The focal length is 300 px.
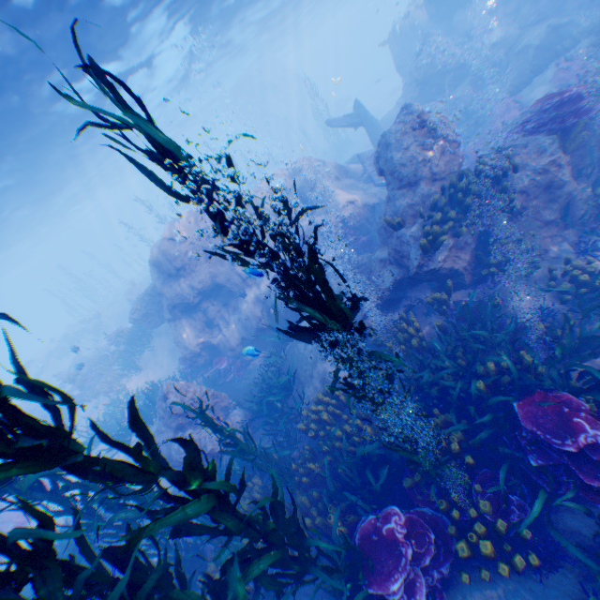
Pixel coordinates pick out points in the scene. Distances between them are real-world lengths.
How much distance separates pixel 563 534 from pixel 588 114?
8.01m

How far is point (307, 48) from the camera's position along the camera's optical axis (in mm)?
68000

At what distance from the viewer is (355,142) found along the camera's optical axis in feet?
117

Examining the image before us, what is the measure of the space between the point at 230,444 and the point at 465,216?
7.72 meters

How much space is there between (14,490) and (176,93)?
32528 millimetres

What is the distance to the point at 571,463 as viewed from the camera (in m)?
4.09

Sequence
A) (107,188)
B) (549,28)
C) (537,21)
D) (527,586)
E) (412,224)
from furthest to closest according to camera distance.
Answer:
(107,188), (537,21), (549,28), (412,224), (527,586)

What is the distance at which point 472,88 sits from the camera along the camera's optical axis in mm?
16781

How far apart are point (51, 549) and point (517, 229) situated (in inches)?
376

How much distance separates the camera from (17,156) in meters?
16.9

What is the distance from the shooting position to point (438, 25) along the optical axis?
69.6ft

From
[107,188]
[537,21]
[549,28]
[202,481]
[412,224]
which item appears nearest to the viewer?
[202,481]

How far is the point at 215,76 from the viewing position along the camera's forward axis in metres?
32.0

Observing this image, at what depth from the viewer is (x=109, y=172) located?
3812 centimetres

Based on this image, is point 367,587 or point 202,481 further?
point 367,587

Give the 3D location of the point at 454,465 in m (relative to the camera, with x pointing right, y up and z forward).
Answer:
(2.65, -2.85, 5.16)

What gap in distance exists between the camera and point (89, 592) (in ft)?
8.08

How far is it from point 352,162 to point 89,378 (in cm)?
2234

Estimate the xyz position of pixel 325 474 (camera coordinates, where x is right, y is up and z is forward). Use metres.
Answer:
(0.55, -3.71, 6.37)

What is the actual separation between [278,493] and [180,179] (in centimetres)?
392

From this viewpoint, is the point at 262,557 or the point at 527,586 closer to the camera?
the point at 262,557

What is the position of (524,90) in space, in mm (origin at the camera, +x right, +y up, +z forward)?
(10285, 9598, 13742)

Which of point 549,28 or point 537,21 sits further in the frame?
point 537,21
